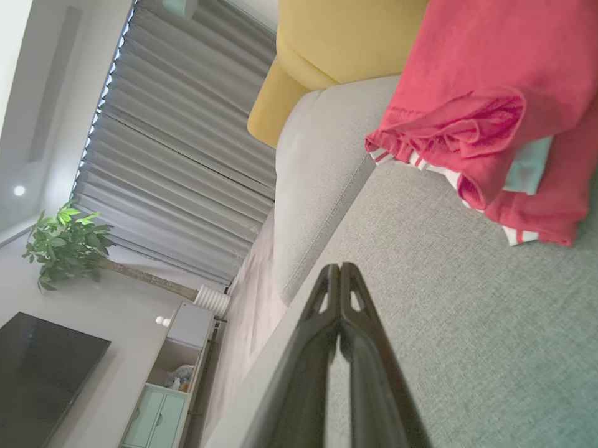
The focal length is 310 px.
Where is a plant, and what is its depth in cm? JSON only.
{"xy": [65, 242], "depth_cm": 272.6}
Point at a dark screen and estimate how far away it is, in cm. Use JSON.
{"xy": [7, 380], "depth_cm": 186.2}
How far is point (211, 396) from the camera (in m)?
2.327
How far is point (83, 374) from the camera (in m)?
2.174
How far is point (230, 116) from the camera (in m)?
3.281
